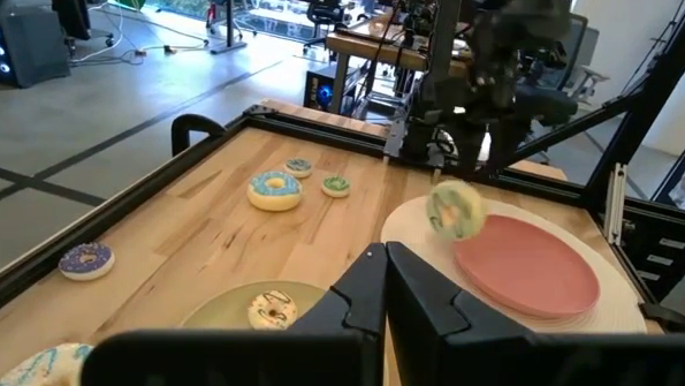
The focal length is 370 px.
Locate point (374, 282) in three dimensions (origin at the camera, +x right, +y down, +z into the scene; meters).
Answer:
(0.007, 0.019, 0.077)

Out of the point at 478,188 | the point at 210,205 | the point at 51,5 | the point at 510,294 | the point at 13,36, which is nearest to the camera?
the point at 510,294

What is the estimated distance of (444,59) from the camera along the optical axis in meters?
0.64

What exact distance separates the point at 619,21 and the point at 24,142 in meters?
4.87

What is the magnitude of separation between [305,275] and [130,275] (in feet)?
0.64

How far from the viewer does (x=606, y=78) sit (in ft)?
10.84

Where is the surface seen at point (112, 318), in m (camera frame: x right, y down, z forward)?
(-0.226, 0.123, 0.369)

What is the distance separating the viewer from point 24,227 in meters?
1.62

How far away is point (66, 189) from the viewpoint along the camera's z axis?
1.89m

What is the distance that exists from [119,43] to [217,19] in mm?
1400

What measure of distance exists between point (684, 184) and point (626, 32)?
1576mm

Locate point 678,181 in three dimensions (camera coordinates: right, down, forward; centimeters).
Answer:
(285.7, -9.8, 304.8)

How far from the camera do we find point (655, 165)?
11.656 ft

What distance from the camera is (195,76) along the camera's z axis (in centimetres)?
365.7

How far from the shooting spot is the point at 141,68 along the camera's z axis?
11.889ft

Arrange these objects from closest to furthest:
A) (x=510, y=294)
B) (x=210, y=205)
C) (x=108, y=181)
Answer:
(x=510, y=294) → (x=210, y=205) → (x=108, y=181)

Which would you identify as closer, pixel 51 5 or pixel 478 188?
pixel 478 188

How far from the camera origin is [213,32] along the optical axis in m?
5.01

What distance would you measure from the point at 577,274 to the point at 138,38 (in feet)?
16.43

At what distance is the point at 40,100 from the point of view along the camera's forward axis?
2685mm

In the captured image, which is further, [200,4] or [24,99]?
[200,4]

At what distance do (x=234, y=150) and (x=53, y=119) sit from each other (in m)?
2.50

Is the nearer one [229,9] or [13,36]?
[13,36]
